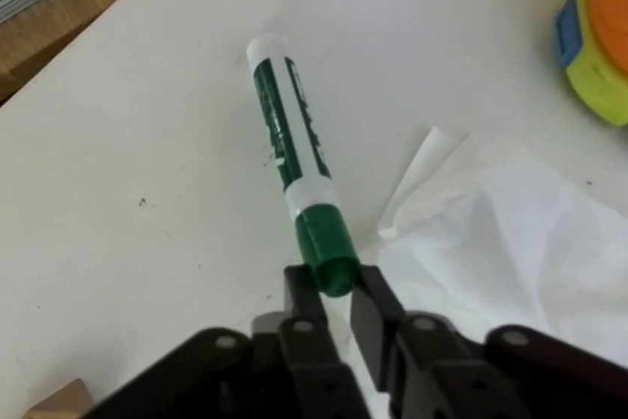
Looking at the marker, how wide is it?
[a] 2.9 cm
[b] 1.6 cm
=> [b]
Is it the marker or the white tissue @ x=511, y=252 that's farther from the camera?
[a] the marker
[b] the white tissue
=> [b]
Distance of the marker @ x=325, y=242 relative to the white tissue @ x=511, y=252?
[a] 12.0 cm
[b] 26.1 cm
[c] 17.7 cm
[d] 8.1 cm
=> [d]
